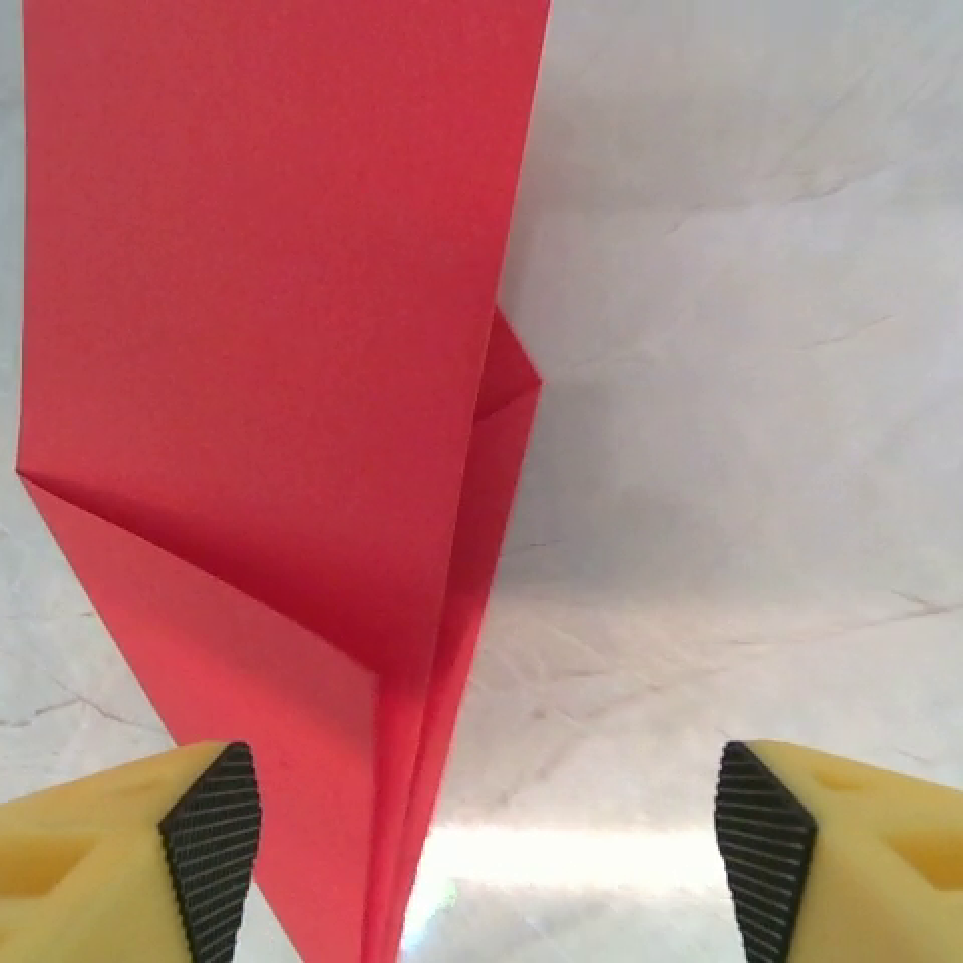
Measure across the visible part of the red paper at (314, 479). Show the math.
True size ≈ 9.8 cm
Edges: (24, 476), (514, 482)
Apparent size = sqrt((514 - 24)^2 + (482 - 476)^2) = 490 px
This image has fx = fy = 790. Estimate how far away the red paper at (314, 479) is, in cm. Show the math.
Distance from the camera = focal length * true size / apparent size = 790 * 9.8 / 490 = 15.8 cm
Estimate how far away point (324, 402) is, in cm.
14.4
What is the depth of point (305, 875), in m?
0.151
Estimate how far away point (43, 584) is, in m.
0.157
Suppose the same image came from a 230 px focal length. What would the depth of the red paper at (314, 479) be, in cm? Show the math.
Distance from the camera = focal length * true size / apparent size = 230 * 9.8 / 490 = 4.6 cm
